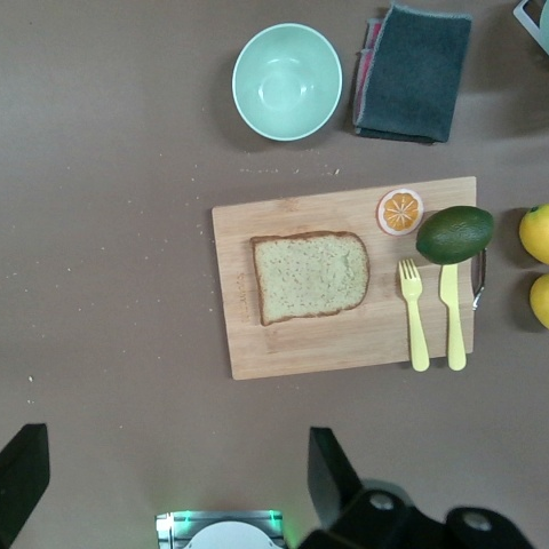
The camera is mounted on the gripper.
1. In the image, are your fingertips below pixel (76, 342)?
Yes.
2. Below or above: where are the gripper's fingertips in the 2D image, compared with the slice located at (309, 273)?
In the 2D image, the gripper's fingertips are below the slice located at (309, 273).
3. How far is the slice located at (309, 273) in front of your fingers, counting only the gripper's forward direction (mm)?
Approx. 395 millimeters.
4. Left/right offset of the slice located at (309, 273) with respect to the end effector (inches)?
Roughly 5.4 inches to the right for the slice located at (309, 273).
